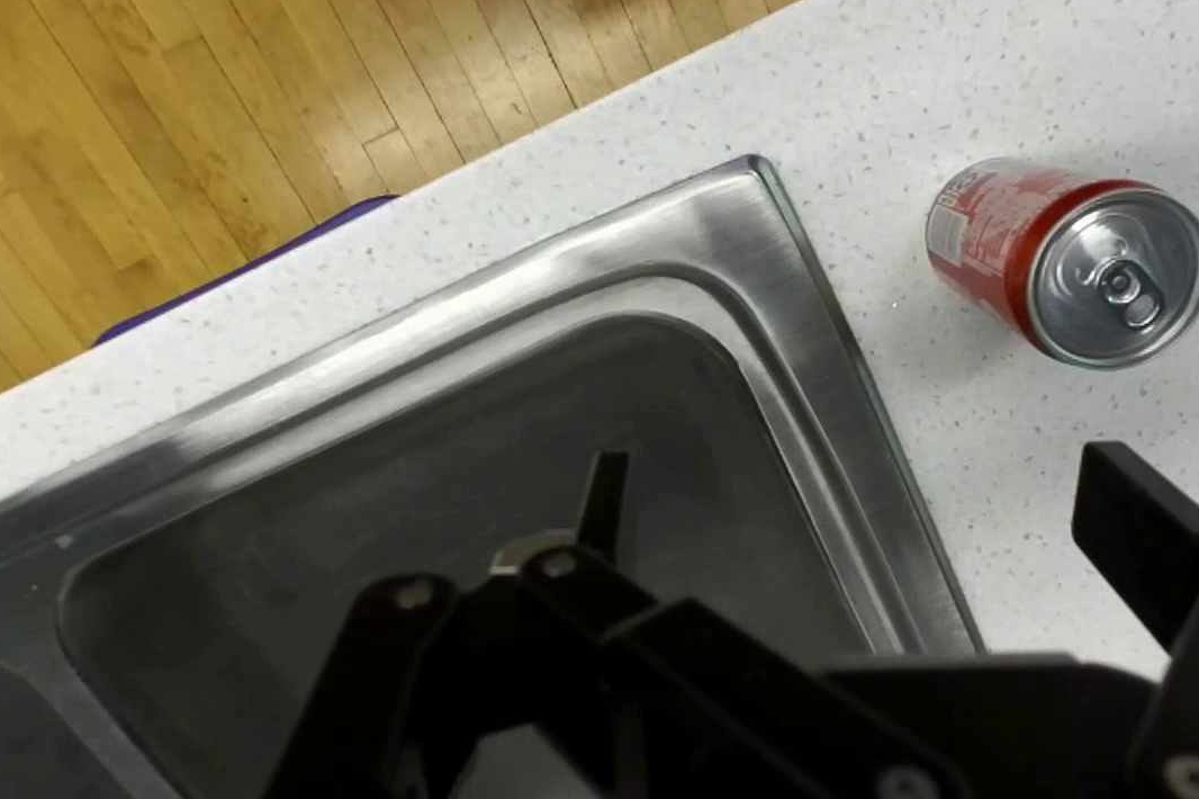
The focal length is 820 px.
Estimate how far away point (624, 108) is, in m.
0.320
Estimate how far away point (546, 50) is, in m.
1.116
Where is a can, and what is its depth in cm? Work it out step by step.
Pixel: (1071, 249)
Edges: (1050, 355), (1082, 174)
Span in pixels = √((1082 - 1050)² + (355 - 174)²) = 184 px
True span ≈ 5.4 cm
Depth = focal length · true span / span in pixels = 820 · 5.4 / 184 = 24.1 cm
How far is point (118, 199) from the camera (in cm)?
117.3
